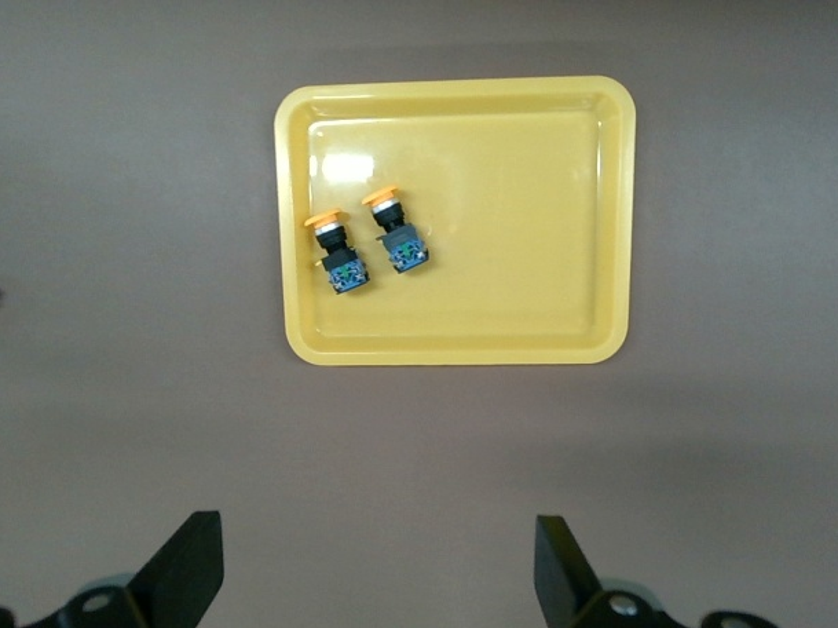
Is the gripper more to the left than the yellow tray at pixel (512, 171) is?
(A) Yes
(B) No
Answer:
A
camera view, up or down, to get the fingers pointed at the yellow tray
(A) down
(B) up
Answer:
B
